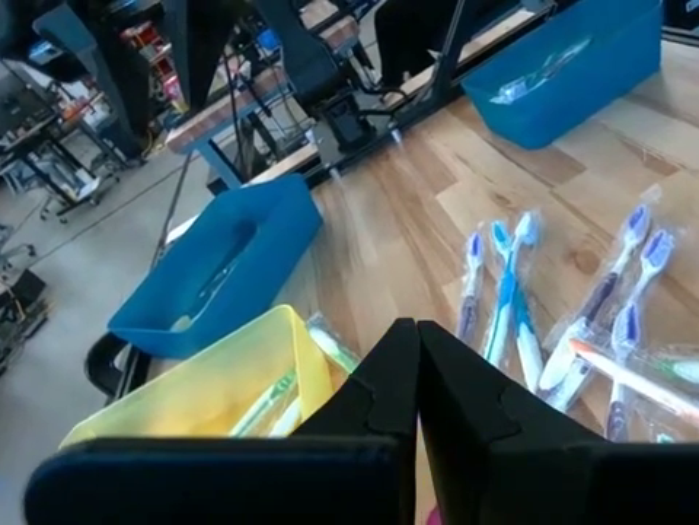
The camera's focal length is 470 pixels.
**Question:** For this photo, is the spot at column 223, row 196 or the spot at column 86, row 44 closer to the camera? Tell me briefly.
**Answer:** It looks like the spot at column 86, row 44 is nearer.

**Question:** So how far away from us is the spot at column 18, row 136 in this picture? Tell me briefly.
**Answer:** About 4996 mm.

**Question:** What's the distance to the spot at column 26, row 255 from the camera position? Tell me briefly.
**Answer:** The depth is 4938 mm.

